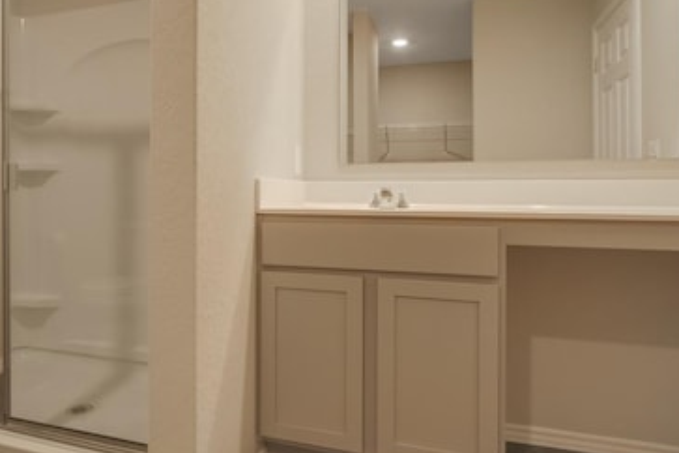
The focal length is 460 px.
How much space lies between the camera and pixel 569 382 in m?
1.86

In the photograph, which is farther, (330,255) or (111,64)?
(111,64)

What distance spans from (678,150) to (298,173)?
132 cm

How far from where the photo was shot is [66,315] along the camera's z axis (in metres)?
2.12

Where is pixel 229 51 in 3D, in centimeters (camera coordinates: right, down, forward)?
(-31, -49, 120)

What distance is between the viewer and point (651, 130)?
176 cm

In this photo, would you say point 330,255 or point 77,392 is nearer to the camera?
point 330,255

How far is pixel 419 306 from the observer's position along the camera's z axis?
143cm

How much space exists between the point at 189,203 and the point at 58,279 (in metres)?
1.52

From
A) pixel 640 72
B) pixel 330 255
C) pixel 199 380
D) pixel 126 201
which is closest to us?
pixel 199 380

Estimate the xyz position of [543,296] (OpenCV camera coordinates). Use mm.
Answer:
(713, 240, 1848)

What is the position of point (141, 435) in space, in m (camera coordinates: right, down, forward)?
(-0.70, 0.72, 1.58)

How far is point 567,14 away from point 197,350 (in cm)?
175

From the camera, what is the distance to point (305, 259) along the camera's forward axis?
1.47 meters

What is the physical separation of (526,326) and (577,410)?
0.32 m

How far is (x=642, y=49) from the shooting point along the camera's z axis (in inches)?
68.7

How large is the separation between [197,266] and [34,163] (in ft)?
4.90

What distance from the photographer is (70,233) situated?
2.10m

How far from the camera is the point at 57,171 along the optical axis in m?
2.06

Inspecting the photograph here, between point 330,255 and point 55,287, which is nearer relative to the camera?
point 330,255

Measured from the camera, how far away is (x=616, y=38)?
1.77 meters

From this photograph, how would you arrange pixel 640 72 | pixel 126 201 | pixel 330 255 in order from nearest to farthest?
pixel 330 255 < pixel 640 72 < pixel 126 201

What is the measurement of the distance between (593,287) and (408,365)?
806 mm
